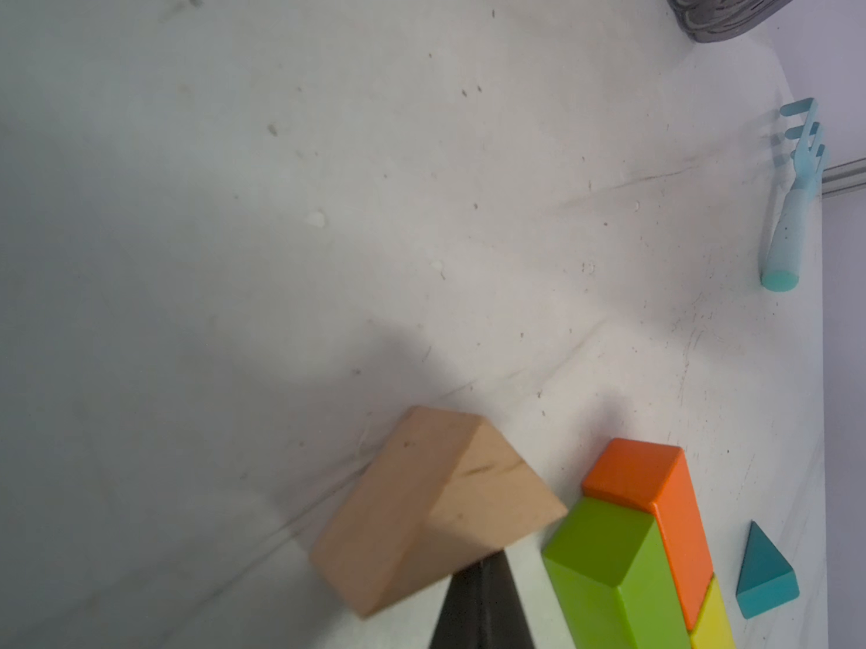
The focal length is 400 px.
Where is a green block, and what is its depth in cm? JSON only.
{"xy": [605, 553], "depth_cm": 12.7}
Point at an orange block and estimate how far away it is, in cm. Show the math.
Location: (641, 473)
Edge pixels: (610, 442), (712, 575)
Size in pixels = sqrt((712 - 610)**2 + (575 - 442)**2) = 168 px
Physical size ~ 6.7 cm
Depth = focal length * physical size / size in pixels = 400 * 6.7 / 168 = 16.0 cm
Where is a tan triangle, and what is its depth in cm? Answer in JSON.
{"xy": [449, 495], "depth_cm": 7.7}
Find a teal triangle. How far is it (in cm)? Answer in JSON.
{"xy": [765, 566], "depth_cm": 27.6}
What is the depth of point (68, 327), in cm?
6.4
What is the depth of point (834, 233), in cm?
61.9
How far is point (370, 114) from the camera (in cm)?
10.0
